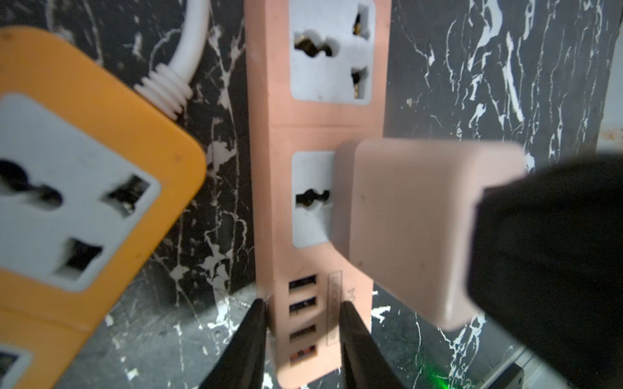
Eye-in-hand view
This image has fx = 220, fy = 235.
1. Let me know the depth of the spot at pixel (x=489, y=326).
The spot at pixel (x=489, y=326) sits about 22.4 cm away.
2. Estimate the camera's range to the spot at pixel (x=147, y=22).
It's roughly 7.0 cm from the lens.
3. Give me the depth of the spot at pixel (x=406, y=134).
Maybe 12.7 cm.
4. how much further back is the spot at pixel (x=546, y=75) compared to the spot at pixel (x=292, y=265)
Around 10.8 cm, I think.
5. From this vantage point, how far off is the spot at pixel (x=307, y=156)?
It's roughly 6.9 cm from the lens.
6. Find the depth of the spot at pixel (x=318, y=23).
Roughly 6.4 cm from the viewpoint.
